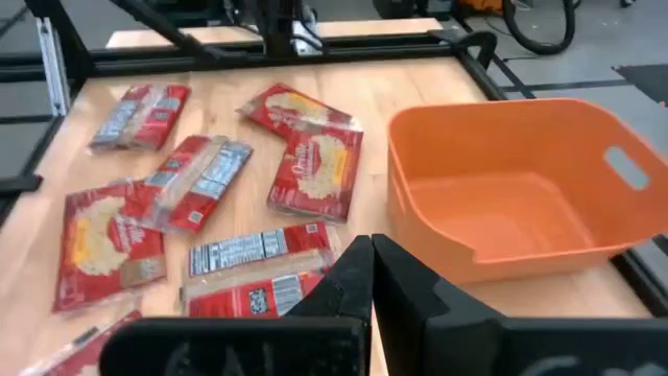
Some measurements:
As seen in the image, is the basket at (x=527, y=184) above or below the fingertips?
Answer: above
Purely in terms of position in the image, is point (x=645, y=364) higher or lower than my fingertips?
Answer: lower
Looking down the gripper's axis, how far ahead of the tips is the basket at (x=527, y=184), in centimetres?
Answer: 34.5
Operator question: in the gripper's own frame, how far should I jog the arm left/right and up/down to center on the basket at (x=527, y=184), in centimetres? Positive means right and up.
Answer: 25.7, -10.2
